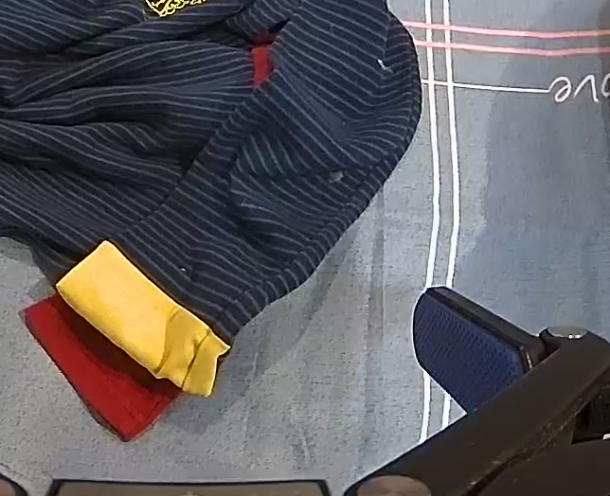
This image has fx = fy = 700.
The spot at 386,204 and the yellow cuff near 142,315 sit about six inches from each other.
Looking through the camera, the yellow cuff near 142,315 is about thirteen inches away.
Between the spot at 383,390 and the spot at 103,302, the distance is six inches.
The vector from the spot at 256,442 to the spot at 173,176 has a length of six inches.
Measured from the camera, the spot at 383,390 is fourteen inches away.
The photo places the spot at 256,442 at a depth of fourteen inches.
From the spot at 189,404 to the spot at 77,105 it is seven inches.
